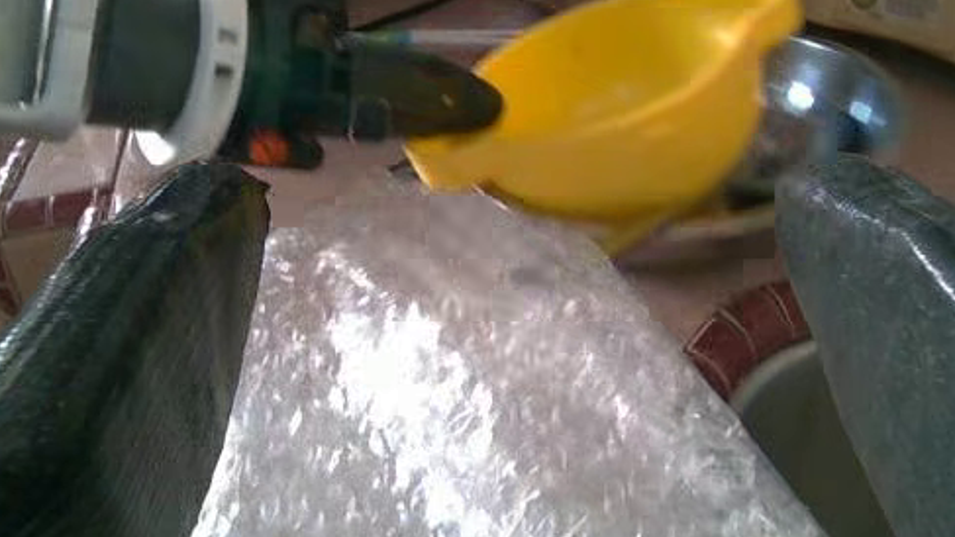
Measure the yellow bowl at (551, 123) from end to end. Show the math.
Actual size: about 11.4 cm
Edge pixels: (411, 155), (759, 77)
Apparent size = sqrt((759 - 411)^2 + (155 - 77)^2) = 357 px
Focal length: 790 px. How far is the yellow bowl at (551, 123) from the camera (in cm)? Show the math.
Depth = focal length * actual size / apparent size = 790 * 11.4 / 357 = 25.2 cm
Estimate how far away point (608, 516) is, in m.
0.131
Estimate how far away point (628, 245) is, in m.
0.265
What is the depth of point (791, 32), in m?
0.257
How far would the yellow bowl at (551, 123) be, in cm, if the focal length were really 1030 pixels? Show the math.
Depth = focal length * actual size / apparent size = 1030 * 11.4 / 357 = 32.9 cm
